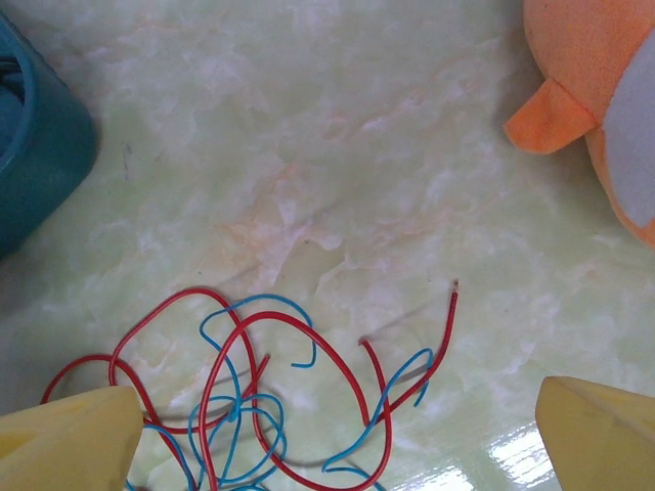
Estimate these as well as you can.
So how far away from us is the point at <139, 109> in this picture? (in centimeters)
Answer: ~26.7 cm.
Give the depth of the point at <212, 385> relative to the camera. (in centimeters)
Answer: ~22.6 cm.
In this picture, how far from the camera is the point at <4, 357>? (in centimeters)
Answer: ~26.0 cm.
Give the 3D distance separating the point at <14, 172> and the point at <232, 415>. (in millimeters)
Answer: ~178 mm.
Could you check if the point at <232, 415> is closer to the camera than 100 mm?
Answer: No.
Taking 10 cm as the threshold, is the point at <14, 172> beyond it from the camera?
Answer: Yes.
